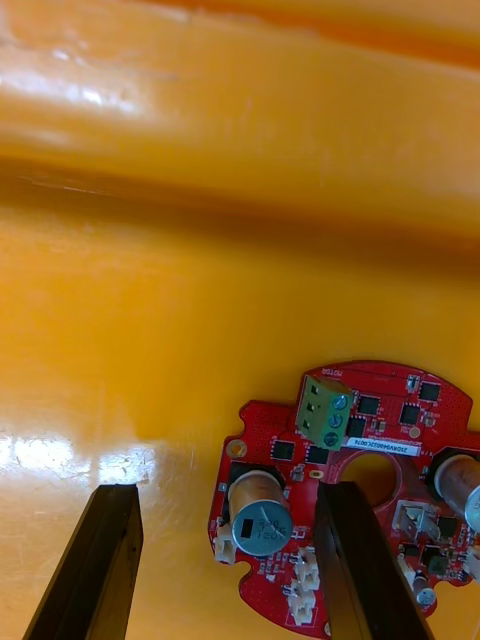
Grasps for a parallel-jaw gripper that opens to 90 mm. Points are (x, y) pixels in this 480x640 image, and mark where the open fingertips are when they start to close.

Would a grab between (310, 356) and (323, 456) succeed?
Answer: Yes

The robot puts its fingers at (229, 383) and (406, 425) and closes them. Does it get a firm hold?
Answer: Yes

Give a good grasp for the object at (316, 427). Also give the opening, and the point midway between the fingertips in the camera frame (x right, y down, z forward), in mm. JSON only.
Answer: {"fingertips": [[266, 396], [371, 415]], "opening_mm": 32, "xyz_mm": [26, 27, 112]}

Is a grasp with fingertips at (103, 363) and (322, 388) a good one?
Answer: No

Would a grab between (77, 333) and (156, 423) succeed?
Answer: No

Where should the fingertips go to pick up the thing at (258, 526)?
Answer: [[189, 516], [319, 481]]

